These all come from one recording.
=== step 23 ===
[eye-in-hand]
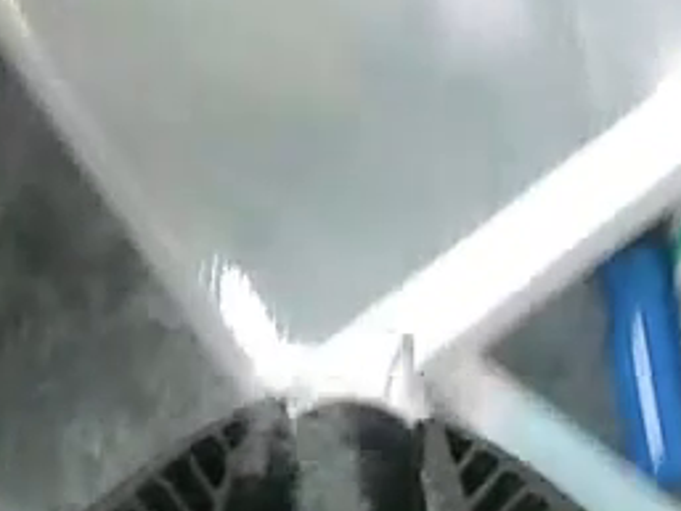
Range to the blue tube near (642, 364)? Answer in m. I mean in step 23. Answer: 0.213m.
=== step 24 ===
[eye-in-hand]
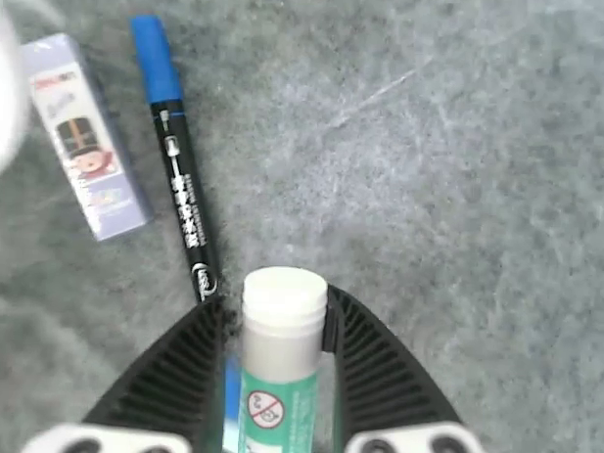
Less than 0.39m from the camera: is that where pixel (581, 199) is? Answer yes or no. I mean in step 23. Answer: Yes.
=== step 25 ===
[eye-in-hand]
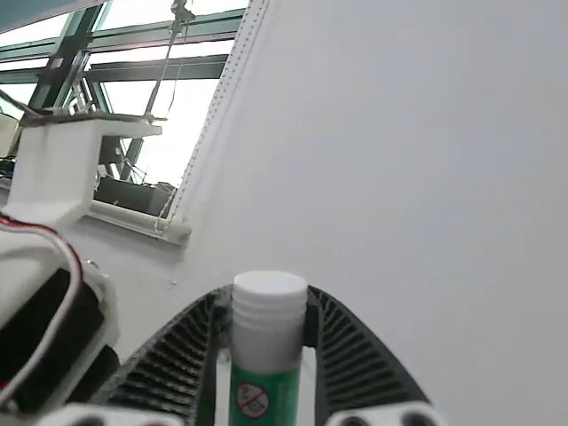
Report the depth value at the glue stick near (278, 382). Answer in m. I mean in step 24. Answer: 0.114m.
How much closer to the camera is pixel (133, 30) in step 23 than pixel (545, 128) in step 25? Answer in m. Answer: 0.131m.
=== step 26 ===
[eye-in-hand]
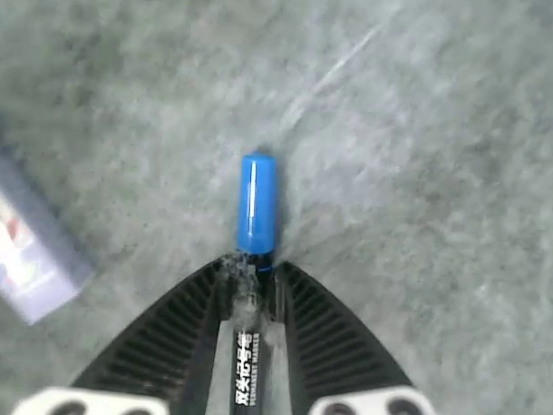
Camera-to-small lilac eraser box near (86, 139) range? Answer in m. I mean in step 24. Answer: 0.141m.
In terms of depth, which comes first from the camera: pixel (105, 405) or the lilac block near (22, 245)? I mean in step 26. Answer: Pixel (105, 405).
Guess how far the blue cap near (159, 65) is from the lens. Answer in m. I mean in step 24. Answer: 0.147m.
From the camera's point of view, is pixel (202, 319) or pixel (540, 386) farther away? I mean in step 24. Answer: Pixel (540, 386).
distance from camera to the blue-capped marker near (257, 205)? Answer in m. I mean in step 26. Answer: 0.129m.
